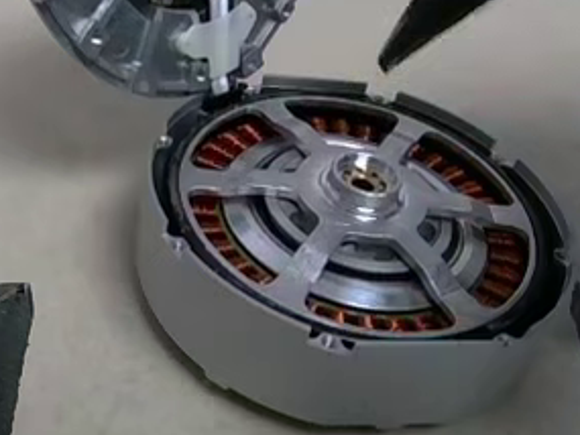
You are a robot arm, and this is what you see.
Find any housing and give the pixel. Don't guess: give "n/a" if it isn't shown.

(349, 253)

